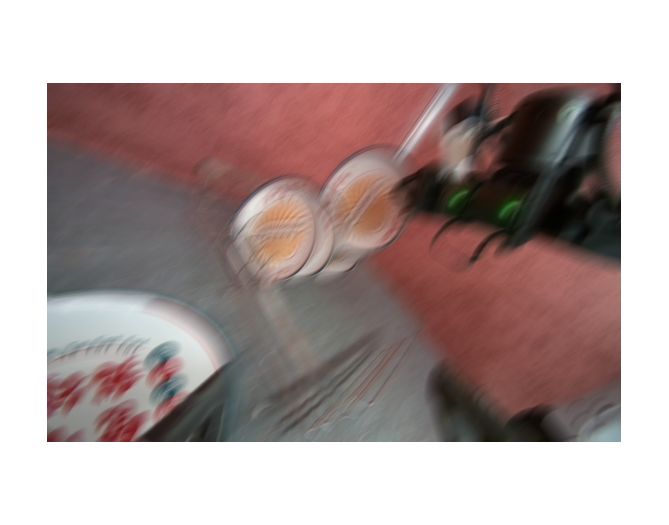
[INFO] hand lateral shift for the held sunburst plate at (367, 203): Right: 7.6 cm.
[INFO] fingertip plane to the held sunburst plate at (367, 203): 34.7 cm.
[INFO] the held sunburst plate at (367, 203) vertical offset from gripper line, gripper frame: Up: 0.4 cm.
